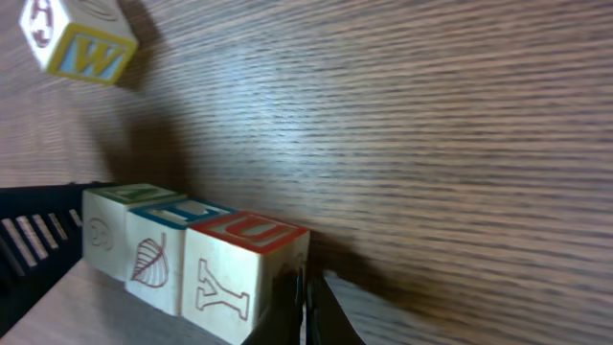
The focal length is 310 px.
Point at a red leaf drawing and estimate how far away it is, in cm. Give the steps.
Pixel: (149, 273)
Edge pixels: (149, 239), (149, 286)
Size in the image = 286 - 239 = 47 px
Actual size: about 1.6 cm
Distance = focal length * actual size / size in the image = 310 * 1.6 / 47 = 10.6 cm
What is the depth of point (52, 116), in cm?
19.1
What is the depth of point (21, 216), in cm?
12.2
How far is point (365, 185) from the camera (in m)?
0.098
